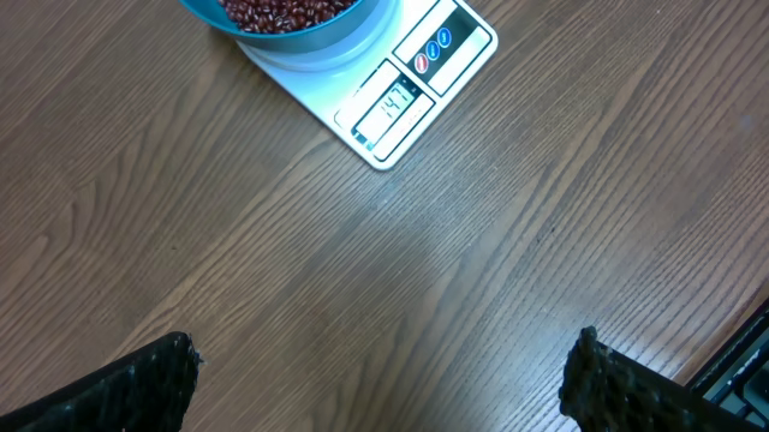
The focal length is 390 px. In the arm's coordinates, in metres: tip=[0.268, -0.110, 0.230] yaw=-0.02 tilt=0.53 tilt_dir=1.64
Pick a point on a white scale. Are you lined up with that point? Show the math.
White scale: pixel (377, 84)
Spot straight below the gripper: (398, 276)
Error right in the image ≈ -0.018 m
Error up in the image ≈ 0.158 m
Image right, in the arm's axes = (cos(yaw), sin(yaw)) = (cos(-0.02), sin(-0.02)) = (1.000, -0.020)
Image up, in the arm's axes = (-sin(yaw), cos(yaw)) = (0.020, 1.000)
Move = error right × image right + error up × image up = -0.018 × (1.000, -0.020) + 0.158 × (0.020, 1.000) = (-0.015, 0.158) m
Target = tip + move = (0.268, -0.110) + (-0.015, 0.158) = (0.253, 0.048) m
Distance to move = √((-0.015)² + 0.158²) = 0.159 m
Lined up (within 0.02 m)? 0.159 ≥ 0.02, so no
